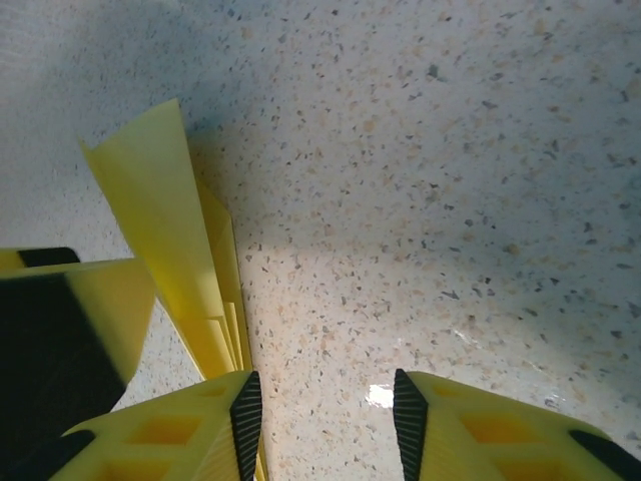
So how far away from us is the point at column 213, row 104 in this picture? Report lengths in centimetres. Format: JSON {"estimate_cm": 19.4}
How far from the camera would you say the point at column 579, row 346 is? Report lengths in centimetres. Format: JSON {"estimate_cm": 9.9}
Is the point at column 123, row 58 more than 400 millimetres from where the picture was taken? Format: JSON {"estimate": false}
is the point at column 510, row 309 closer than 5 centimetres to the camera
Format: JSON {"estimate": false}
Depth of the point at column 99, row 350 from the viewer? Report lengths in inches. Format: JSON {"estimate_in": 4.1}
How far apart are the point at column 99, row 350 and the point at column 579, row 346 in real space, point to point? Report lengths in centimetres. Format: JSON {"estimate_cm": 12.5}
